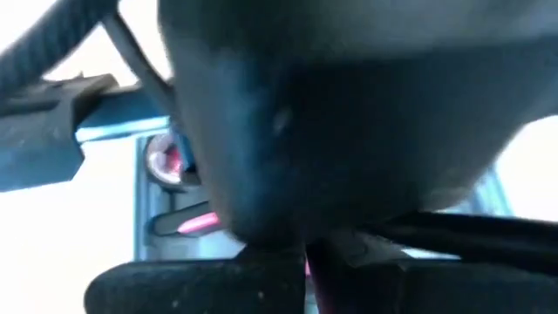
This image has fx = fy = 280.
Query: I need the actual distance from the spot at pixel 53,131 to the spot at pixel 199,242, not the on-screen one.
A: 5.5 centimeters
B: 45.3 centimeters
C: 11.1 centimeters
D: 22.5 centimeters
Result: C
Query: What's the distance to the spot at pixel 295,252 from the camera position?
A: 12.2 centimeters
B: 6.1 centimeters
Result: B
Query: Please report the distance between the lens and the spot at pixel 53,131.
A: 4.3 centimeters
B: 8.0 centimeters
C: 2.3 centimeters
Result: B
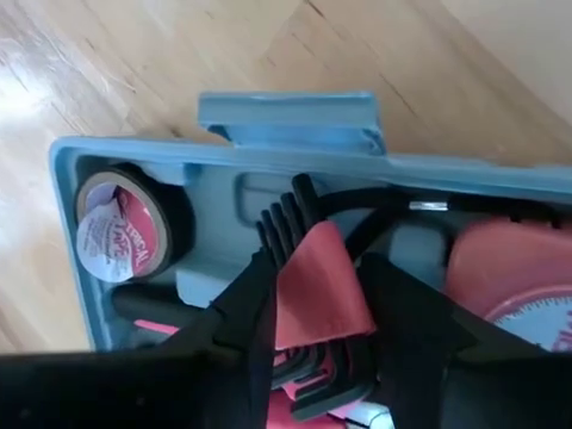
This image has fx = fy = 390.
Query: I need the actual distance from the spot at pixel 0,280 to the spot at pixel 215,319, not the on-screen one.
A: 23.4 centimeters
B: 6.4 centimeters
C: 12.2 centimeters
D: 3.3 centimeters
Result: A
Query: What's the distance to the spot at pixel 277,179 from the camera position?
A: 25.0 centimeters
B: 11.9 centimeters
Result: B
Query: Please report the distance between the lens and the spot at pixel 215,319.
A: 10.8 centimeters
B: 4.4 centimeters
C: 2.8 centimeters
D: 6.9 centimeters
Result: D
